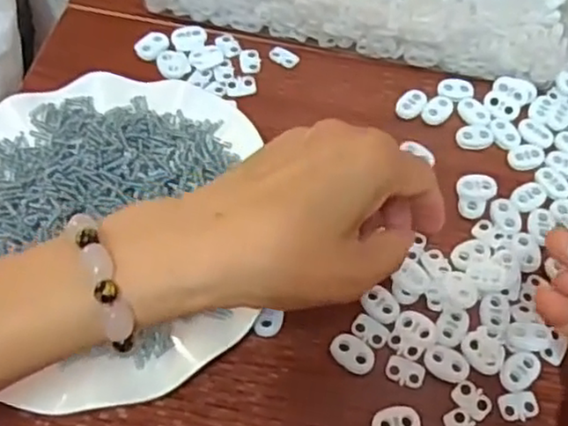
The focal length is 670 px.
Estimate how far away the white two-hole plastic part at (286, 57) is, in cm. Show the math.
Opposite edges: (269, 50), (297, 64)
True size ≈ 2.0 cm
Size in the image = sqrt((297 - 269)^2 + (64 - 50)^2) = 31 px
Distance = focal length * true size / size in the image = 670 * 2.0 / 31 = 43.2 cm
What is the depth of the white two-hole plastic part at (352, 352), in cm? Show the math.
Opposite edges: (333, 339), (372, 368)
True size ≈ 2.4 cm
Size in the image = sqrt((372 - 333)^2 + (368 - 339)^2) = 49 px
Distance = focal length * true size / size in the image = 670 * 2.4 / 49 = 32.8 cm
